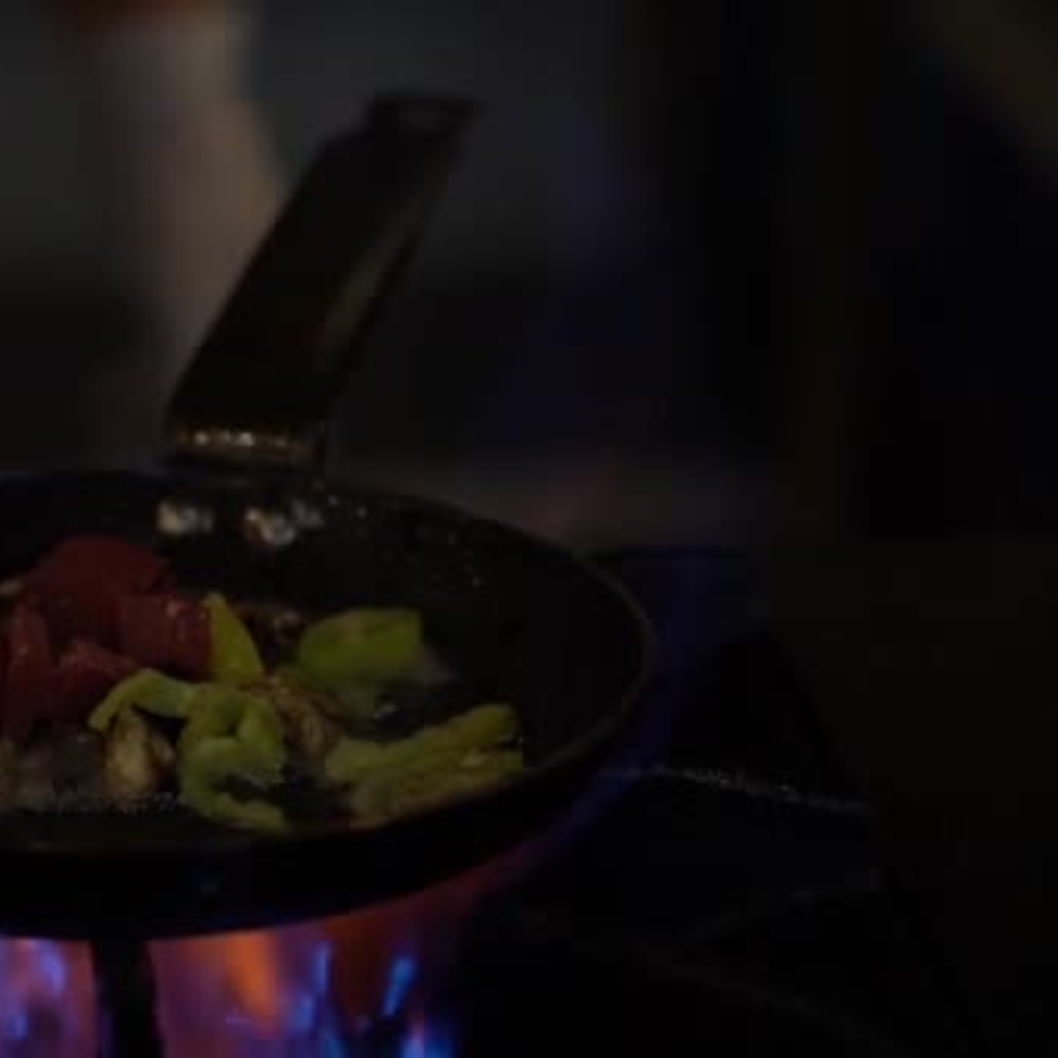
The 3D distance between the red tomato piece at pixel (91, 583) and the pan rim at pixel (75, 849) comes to 17.1cm.
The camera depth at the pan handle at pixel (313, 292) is 85.1cm.
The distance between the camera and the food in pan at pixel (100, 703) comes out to 75.7cm.
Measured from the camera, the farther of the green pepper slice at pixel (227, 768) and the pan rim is the green pepper slice.
